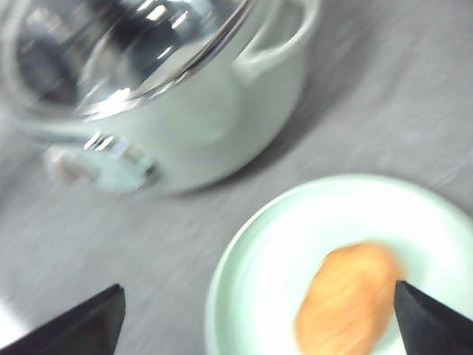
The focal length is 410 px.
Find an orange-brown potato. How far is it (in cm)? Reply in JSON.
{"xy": [345, 310], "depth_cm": 24.3}
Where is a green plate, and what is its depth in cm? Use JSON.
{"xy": [271, 260], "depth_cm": 32.2}
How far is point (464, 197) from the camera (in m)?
0.31
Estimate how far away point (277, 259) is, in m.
0.32
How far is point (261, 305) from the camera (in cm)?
31.2
